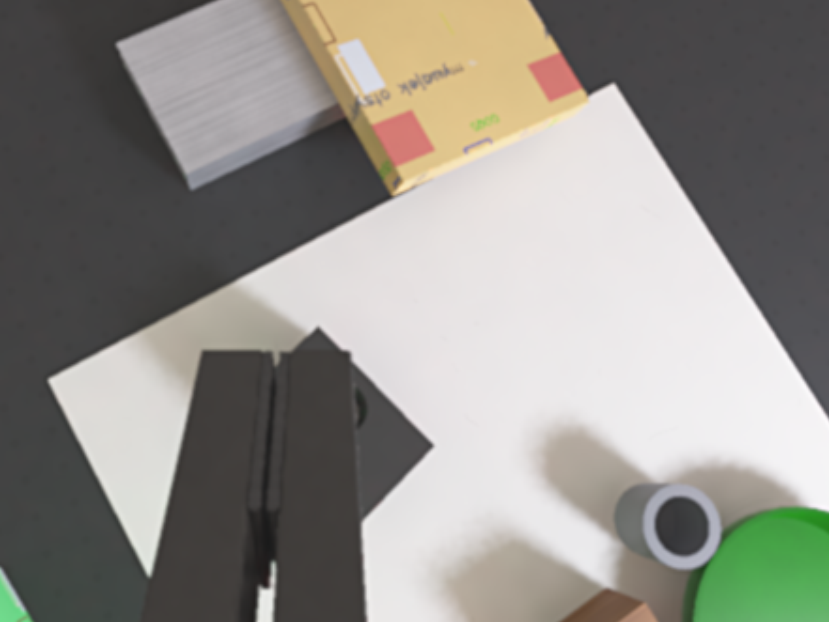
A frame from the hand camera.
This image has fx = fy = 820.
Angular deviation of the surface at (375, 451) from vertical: 90°
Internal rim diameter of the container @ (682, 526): 2.6 cm
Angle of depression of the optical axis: 76°
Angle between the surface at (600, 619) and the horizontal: 90°
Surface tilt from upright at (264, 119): 90°
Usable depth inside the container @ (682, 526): 3.0 cm
